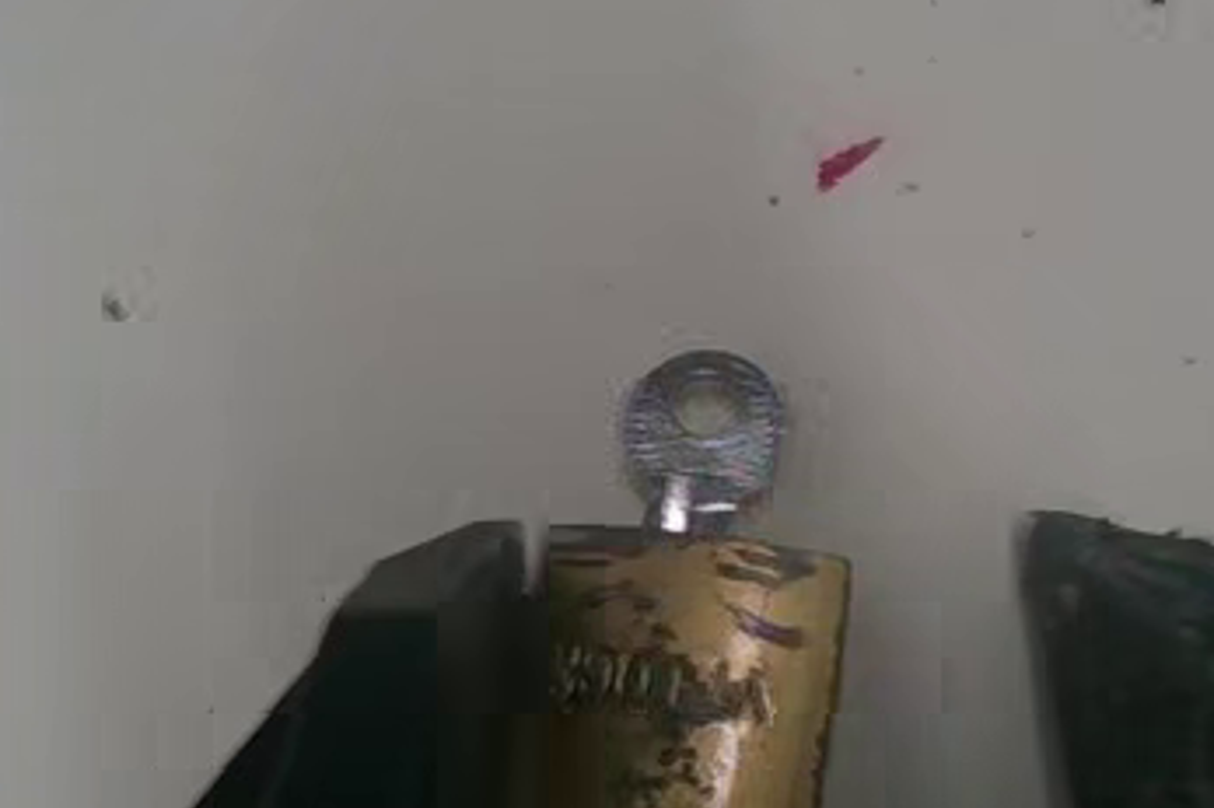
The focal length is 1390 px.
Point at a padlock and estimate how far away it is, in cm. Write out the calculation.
Pixel: (697, 641)
Opposite edges: (536, 738), (821, 771)
Span in the image = sqrt((821 - 536)^2 + (771 - 738)^2) = 287 px
Actual span: about 2.0 cm
Distance from the camera = focal length * actual span / span in the image = 1390 * 2.0 / 287 = 9.7 cm
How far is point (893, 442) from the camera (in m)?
0.109
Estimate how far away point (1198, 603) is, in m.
0.087
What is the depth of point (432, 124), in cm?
12.6
